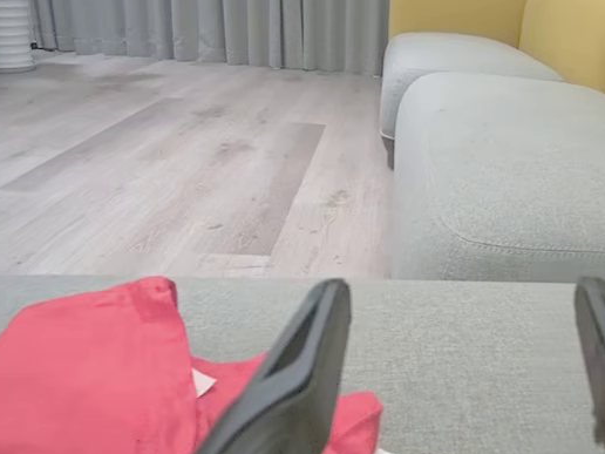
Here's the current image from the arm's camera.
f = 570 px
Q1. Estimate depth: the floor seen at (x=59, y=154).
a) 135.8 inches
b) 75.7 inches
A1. b) 75.7 inches

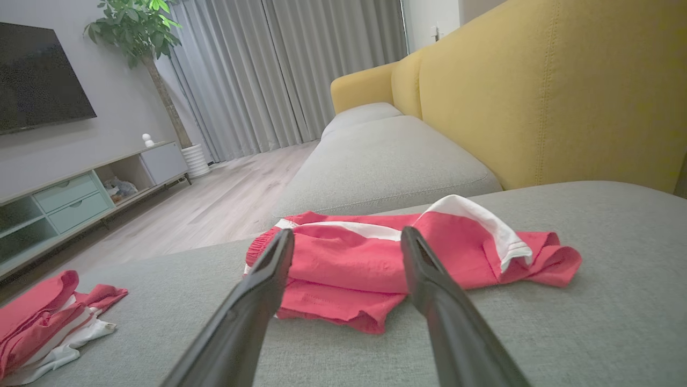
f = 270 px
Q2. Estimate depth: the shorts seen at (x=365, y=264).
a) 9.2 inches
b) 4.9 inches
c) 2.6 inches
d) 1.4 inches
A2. a) 9.2 inches

